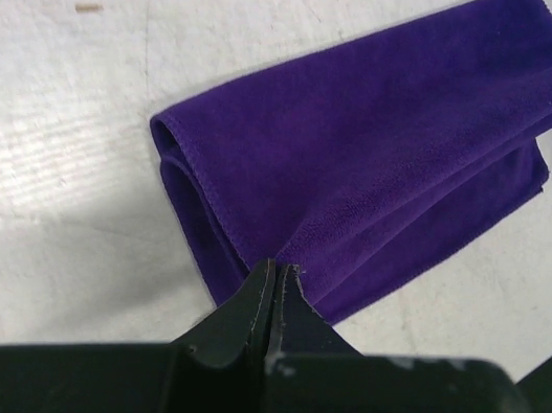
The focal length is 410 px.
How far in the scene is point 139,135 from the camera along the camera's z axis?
21.7cm

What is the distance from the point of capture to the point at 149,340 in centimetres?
22.0

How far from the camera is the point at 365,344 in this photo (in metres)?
0.281

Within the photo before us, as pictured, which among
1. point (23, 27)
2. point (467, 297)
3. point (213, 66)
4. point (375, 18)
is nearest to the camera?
point (23, 27)

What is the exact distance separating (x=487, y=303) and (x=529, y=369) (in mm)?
91

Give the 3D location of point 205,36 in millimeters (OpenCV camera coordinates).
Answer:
(-39, -94, 232)

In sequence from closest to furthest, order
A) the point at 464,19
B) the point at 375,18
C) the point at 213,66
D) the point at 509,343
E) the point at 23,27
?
the point at 23,27
the point at 213,66
the point at 375,18
the point at 464,19
the point at 509,343

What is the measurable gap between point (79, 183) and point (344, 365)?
0.666 ft

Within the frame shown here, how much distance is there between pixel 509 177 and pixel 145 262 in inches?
11.24

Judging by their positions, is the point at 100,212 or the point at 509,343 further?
the point at 509,343

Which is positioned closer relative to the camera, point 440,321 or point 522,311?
point 440,321

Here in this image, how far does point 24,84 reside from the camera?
0.196 meters

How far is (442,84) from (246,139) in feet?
0.501

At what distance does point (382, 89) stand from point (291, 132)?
75 millimetres

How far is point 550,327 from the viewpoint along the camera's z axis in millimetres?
373

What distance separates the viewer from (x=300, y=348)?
7.4 cm

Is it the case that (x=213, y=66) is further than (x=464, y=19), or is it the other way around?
(x=464, y=19)

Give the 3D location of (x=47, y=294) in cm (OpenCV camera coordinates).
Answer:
(-11.1, 4.3, 20.0)

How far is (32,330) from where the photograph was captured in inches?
7.76

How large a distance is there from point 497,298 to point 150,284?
28.4cm

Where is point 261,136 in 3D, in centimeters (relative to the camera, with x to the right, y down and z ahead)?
(-0.8, -4.0, 23.6)

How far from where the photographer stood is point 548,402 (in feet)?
1.225

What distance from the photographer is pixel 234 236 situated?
0.216 m
